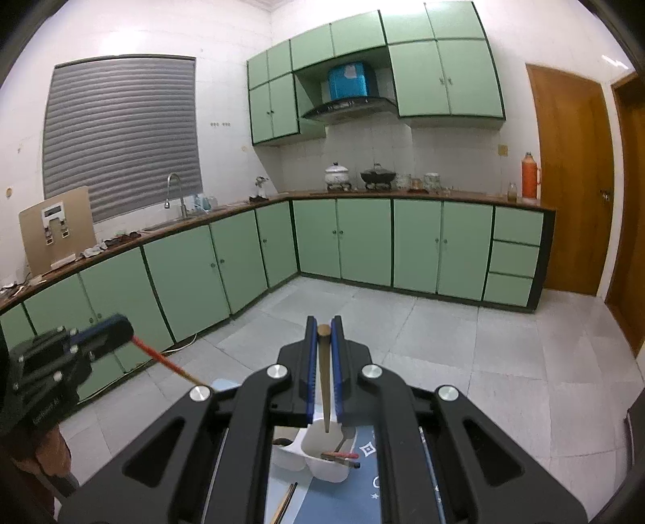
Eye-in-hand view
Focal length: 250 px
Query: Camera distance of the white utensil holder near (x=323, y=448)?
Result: 0.292 metres
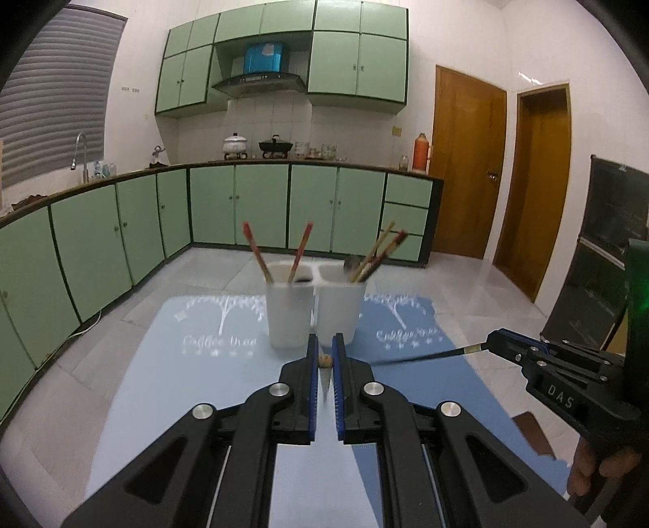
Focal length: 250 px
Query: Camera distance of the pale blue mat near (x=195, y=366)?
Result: 0.329 metres
